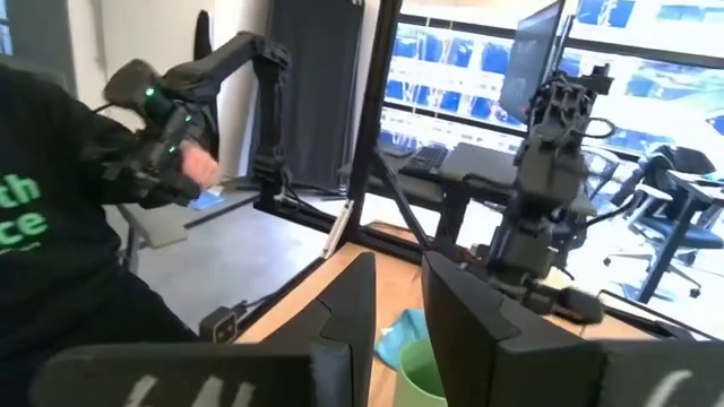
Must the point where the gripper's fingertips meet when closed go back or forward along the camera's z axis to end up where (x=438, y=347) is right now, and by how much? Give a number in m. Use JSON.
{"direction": "back", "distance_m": 0.019}

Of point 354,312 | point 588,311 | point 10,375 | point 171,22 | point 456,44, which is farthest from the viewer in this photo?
point 456,44

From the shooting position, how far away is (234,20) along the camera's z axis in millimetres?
2817

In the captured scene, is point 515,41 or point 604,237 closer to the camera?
point 515,41

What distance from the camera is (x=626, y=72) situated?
3155mm

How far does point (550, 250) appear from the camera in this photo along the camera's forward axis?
398 mm

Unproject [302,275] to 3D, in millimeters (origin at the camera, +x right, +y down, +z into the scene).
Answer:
(-135, 143, 747)

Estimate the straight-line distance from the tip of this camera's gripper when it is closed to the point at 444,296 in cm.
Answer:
2.7

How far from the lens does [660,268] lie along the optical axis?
2601mm

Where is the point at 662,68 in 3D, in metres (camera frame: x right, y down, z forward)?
(2.455, -1.145, 3.053)

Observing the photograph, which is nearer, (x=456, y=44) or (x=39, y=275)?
(x=39, y=275)

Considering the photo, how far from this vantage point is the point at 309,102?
3.26 m

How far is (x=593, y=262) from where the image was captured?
327.4 centimetres

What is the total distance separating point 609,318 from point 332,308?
2.954 feet

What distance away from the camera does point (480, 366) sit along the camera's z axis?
0.07 meters

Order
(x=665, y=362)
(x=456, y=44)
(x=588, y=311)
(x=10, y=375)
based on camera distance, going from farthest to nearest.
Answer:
1. (x=456, y=44)
2. (x=10, y=375)
3. (x=588, y=311)
4. (x=665, y=362)

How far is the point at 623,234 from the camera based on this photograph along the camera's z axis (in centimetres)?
327.1

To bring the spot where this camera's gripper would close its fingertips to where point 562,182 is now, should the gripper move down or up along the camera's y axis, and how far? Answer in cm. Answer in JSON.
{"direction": "up", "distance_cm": 4.1}

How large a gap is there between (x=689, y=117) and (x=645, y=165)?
0.56m

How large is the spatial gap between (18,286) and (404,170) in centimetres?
103.7

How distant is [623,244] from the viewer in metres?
3.28

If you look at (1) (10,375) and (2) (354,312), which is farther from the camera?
(1) (10,375)

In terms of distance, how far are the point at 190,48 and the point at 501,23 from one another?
8.955 ft

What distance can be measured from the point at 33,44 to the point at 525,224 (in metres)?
3.77

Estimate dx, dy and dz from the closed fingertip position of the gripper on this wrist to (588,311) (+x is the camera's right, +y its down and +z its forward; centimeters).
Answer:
(22.2, 9.5, 27.8)

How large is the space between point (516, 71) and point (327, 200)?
7.712 feet

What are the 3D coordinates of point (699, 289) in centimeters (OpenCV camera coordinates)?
(270.2, 69.7, 298.2)
